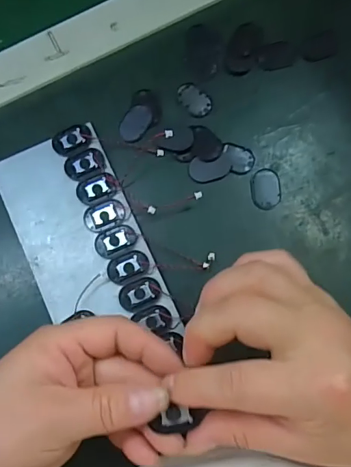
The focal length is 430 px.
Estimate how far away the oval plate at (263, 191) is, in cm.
29.9
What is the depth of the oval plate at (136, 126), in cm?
30.8
